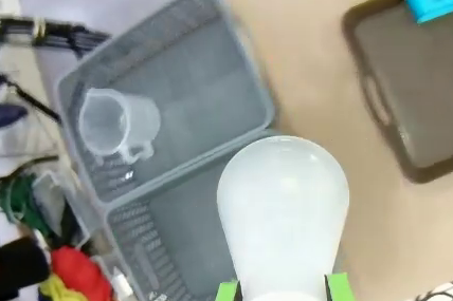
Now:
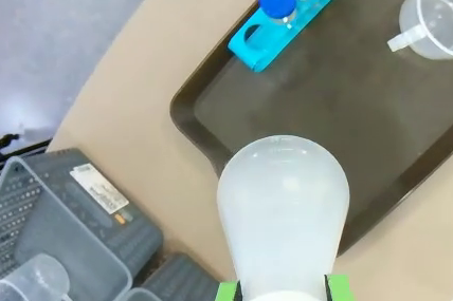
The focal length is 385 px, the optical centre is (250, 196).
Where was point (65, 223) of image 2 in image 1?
[185, 76]
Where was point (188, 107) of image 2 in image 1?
[354, 23]
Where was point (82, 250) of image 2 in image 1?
[189, 106]
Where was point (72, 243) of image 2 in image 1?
[182, 96]
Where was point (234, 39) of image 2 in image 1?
out of view
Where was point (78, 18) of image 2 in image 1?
out of view
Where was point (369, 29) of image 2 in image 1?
out of view
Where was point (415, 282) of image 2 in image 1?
out of view
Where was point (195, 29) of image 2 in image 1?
out of view
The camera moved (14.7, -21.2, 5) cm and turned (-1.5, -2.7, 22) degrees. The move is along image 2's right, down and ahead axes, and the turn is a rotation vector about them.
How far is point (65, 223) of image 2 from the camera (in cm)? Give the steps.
In image 1: (185, 76)
Lens distortion: too large to triangulate
Estimated depth ≈ 57.1 cm
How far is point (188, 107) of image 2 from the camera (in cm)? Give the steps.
In image 1: (354, 23)
Lens distortion: too large to triangulate
Estimated depth ≈ 47.2 cm
